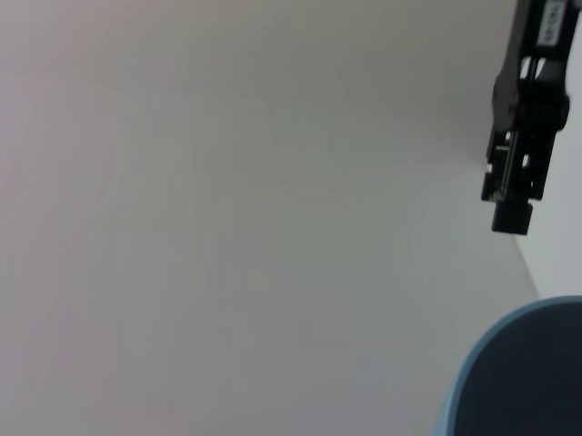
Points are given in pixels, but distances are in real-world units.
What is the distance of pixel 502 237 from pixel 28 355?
19.67 inches

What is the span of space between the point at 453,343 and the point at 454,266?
101mm

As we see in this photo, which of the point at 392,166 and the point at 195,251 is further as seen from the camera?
the point at 392,166

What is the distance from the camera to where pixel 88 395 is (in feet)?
1.473

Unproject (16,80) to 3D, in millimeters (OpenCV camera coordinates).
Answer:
(-351, -184, 733)

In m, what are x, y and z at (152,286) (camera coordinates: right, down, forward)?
(-0.126, 0.063, 0.530)

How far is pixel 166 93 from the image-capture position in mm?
754

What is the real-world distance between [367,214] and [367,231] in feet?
0.088

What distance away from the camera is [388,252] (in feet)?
1.959

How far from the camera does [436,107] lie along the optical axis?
0.791 metres

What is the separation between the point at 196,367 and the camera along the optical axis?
0.476 metres

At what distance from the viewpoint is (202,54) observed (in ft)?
2.470

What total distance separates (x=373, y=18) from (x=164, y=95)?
0.303 meters

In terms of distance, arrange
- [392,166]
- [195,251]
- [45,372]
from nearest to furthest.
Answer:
1. [45,372]
2. [195,251]
3. [392,166]

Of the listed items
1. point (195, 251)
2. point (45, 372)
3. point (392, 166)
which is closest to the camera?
point (45, 372)

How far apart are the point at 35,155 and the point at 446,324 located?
48.3 cm

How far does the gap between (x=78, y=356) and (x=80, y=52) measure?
437mm

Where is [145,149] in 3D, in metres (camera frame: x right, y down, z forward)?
(-0.168, -0.086, 0.669)

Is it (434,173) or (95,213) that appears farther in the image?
(434,173)

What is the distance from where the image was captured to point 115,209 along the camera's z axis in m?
0.594

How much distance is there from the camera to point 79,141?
2.172 ft

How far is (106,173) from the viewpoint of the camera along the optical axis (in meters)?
0.631
